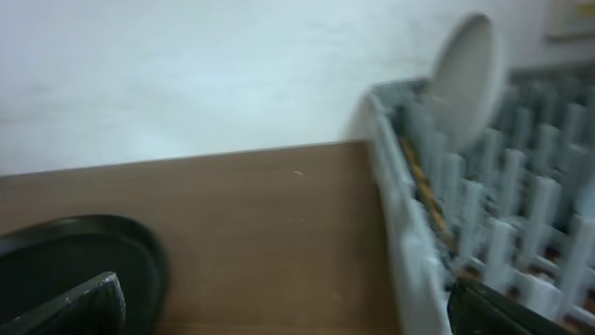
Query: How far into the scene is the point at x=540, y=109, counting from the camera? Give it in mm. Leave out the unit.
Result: 490
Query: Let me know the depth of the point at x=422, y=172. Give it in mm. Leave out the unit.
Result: 449
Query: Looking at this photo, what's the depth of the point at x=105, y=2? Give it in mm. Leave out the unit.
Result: 538
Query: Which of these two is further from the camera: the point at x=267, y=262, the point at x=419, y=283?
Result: point at x=267, y=262
